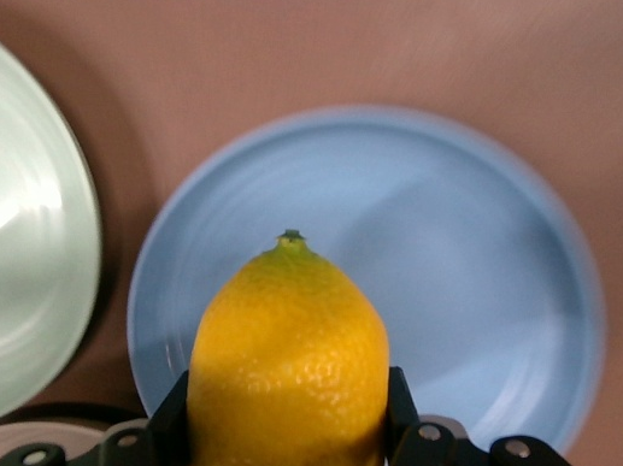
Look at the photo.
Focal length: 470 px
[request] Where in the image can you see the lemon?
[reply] (287, 375)
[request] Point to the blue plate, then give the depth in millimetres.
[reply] (465, 288), 198 mm
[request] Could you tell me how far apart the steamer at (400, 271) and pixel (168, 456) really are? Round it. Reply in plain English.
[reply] I can't see the steamer here.
